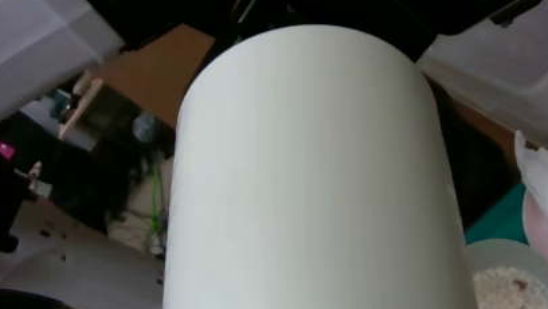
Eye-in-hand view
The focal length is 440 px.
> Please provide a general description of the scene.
A large, smooth, off-white cylindrical object dominates the centre of the view, with dark parts behind its top. A cluttered, dim background with assorted items is visible to the left. At the lower right is a rounded vessel holding pale, grainy material, with teal, pink and white items near it.
> Find the distance between the point at column 310, row 216 and pixel column 407, row 132.
Roughly 0.03 meters
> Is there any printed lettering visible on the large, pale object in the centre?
No, its surface is plain.
> Of pixel column 513, row 184 and the point at column 310, row 216, which one is farther from the camera?
Pixel column 513, row 184
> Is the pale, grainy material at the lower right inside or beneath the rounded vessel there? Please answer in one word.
Inside
> How far does the camera sit from pixel column 407, row 132?
Roughly 0.09 meters
